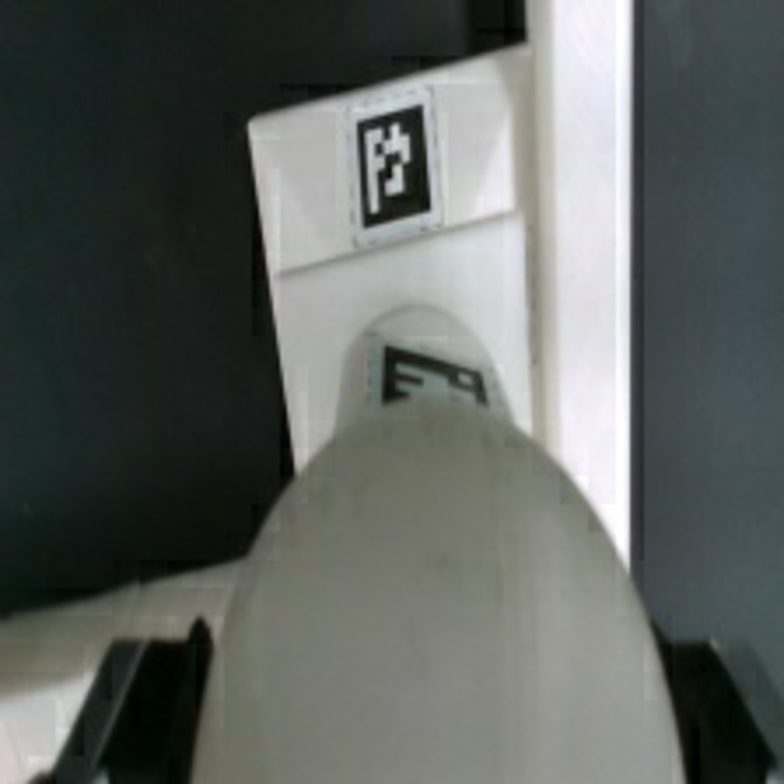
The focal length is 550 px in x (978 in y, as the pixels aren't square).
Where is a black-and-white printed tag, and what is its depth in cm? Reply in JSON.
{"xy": [397, 190], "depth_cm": 16.7}
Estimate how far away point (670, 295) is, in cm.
19.5
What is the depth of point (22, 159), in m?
0.182
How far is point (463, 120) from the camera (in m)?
0.170
